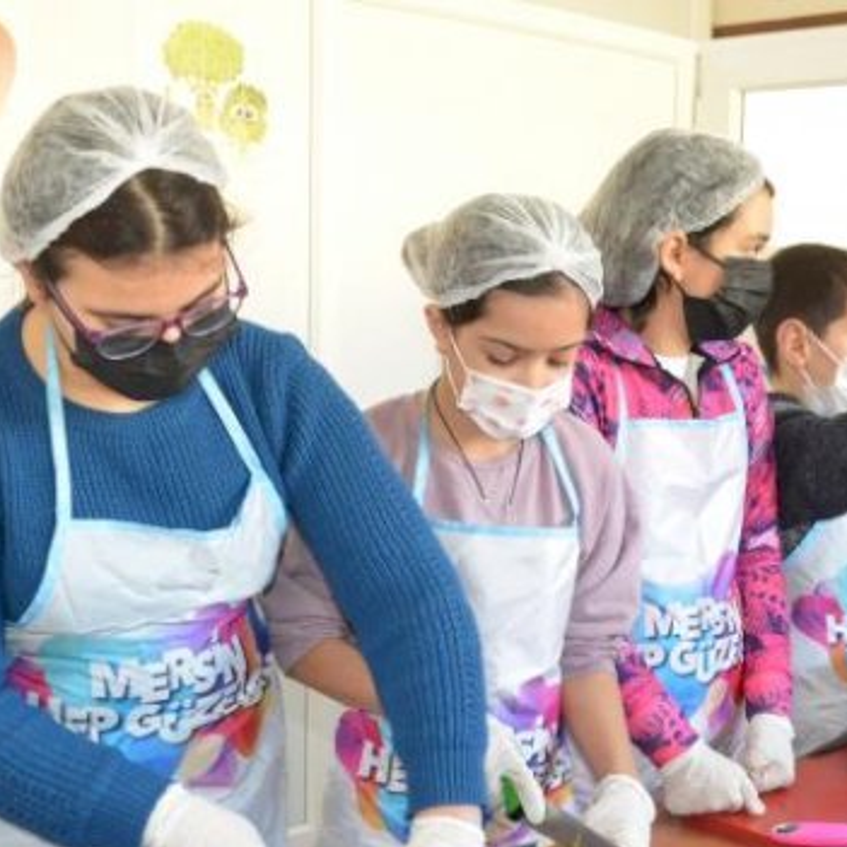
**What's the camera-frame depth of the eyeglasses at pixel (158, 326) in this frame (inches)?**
68.7 inches

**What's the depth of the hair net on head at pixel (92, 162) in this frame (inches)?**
67.7 inches

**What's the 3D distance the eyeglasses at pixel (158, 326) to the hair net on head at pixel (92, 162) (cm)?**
13.4 centimeters

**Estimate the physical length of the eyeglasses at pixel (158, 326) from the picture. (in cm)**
13.5 centimeters

